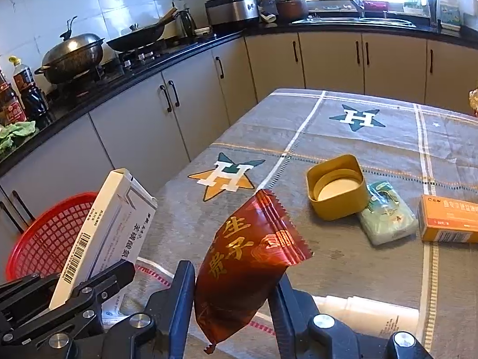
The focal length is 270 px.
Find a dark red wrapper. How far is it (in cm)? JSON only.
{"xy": [258, 242], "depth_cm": 10.0}
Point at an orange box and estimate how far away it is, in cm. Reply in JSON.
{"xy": [444, 220], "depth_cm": 21.0}
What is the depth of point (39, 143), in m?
0.69
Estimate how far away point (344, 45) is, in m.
1.24
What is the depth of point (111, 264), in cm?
18.4
